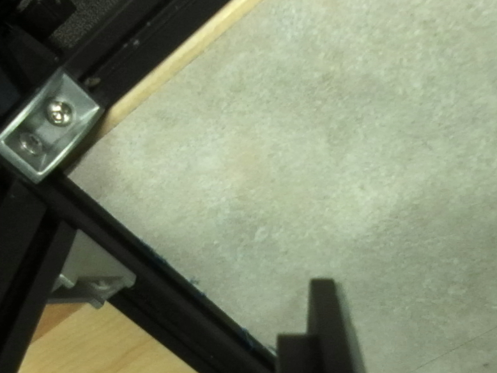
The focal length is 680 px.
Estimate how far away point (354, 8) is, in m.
0.212
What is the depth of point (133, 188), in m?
0.252
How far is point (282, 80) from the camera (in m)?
0.226
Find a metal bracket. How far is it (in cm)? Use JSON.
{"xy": [57, 116], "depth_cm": 22.9}
